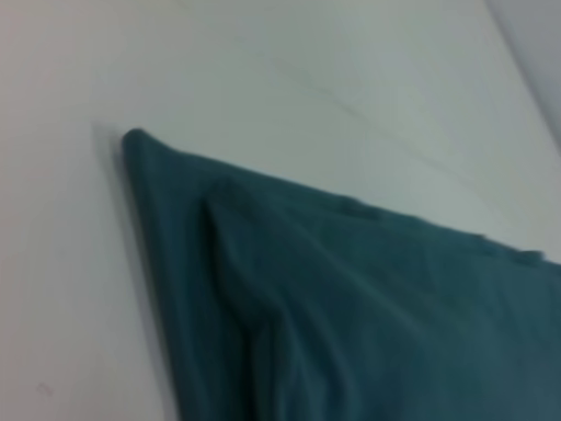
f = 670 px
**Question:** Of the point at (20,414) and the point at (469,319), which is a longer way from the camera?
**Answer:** point at (469,319)

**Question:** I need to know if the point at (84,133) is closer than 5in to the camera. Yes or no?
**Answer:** No.

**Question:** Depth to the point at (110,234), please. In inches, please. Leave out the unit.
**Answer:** 9.6

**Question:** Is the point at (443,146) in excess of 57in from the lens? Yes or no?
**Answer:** No.

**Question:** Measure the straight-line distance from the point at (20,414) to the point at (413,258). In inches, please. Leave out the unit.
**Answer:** 9.9

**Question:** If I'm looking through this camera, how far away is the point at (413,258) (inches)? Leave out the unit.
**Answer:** 15.2

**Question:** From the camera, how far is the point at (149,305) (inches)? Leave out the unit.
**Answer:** 9.5

